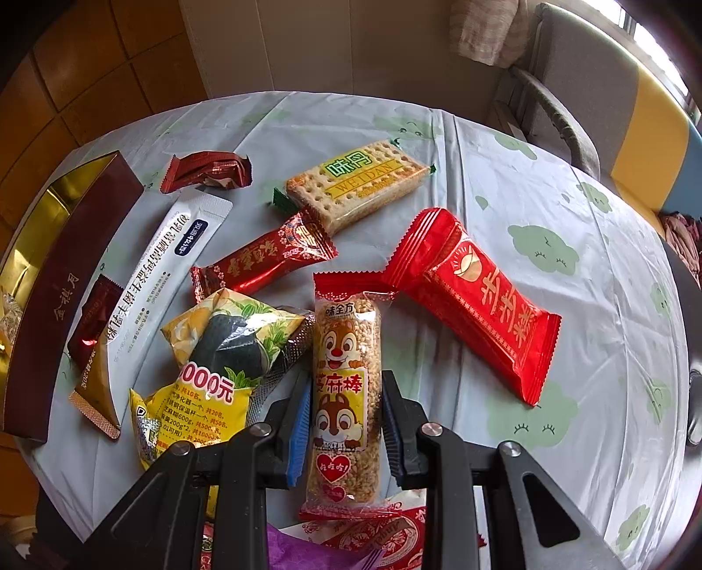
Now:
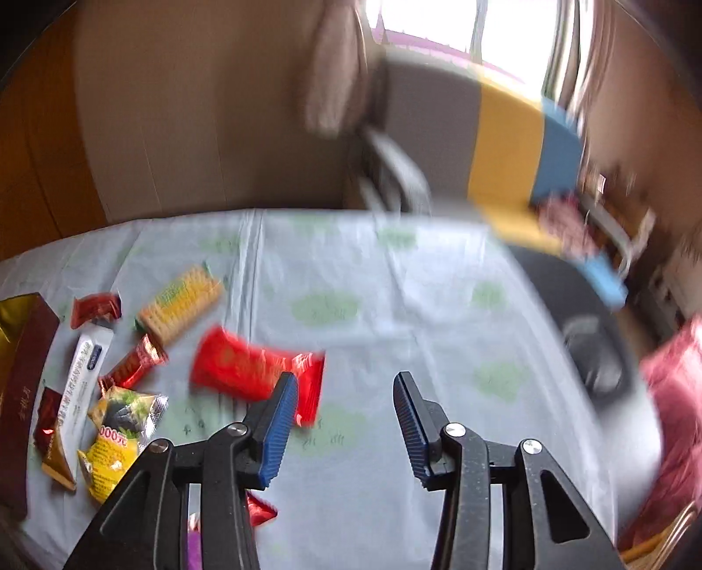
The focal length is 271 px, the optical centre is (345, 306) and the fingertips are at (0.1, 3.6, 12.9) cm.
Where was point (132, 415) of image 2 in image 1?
[256, 346]
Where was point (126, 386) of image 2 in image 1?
[248, 292]
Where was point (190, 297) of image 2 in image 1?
[380, 177]
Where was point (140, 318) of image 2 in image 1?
[287, 189]
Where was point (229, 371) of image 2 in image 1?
[472, 292]
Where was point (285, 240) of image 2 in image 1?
[489, 147]
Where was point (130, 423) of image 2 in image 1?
[249, 360]
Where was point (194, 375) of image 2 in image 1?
[402, 284]
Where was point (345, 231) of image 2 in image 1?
[549, 166]
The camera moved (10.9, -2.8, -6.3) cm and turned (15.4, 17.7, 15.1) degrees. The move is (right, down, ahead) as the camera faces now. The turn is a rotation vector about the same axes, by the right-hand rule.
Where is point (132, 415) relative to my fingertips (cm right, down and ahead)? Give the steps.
Same point in image 1: (256, 346)
Lens distortion: too large to triangulate
Estimated depth ≈ 15.0 cm
Right of the camera ≈ -16.7 cm
Down from the camera ≈ 8.5 cm
From the fingertips = (right, down, depth) − fingertips = (-16.7, 8.5, 15.0) − (0.1, 3.6, 12.9) = (-16.8, 4.9, 2.1) cm
If I closed now, would that point be between the fingertips? no
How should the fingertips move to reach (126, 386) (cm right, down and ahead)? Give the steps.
Same point in image 1: (248, 292)
Lens distortion: too large to triangulate
Estimated depth ≈ 17.4 cm
Right of the camera ≈ -19.5 cm
Down from the camera ≈ 7.2 cm
From the fingertips = (right, down, depth) − fingertips = (-19.5, 7.2, 17.4) − (0.1, 3.6, 12.9) = (-19.6, 3.6, 4.5) cm
If I closed now, would that point be between the fingertips? no
